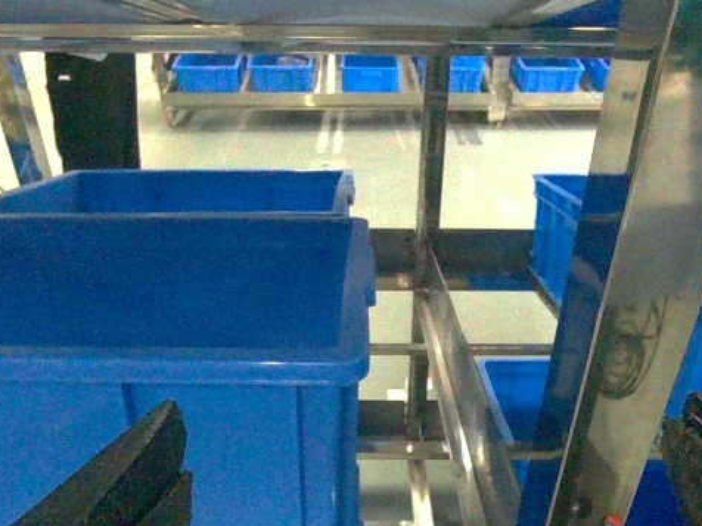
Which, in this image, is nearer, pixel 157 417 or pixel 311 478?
pixel 157 417

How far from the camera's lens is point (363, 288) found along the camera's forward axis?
1.476 ft

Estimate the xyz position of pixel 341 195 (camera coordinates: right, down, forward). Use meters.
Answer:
(-0.012, -0.092, 0.817)

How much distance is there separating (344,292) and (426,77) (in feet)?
1.900

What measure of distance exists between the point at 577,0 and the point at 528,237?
75.9 centimetres

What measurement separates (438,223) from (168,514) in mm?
936

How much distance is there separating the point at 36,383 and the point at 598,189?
31.1cm

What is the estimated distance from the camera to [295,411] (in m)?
0.348

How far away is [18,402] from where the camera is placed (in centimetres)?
35.1

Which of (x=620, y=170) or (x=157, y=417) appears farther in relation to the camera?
(x=620, y=170)

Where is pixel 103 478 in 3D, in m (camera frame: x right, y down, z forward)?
(-0.032, 0.028, 0.079)

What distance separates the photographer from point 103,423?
1.154ft

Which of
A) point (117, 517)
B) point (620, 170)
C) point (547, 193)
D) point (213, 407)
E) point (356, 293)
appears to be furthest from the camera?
point (547, 193)

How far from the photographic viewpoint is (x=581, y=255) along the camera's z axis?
23.7 centimetres

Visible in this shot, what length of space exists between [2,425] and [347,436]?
0.204m

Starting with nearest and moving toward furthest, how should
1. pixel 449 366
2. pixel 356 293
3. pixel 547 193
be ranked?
pixel 356 293, pixel 449 366, pixel 547 193

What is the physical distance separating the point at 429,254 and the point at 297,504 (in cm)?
64.9

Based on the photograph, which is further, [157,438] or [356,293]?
[356,293]

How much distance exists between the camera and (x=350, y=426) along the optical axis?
381mm

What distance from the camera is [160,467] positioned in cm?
9.0

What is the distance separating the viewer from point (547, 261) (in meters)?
0.930

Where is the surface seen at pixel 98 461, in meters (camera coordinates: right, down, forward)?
(-0.035, 0.027, 0.083)

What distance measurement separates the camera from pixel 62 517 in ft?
0.238
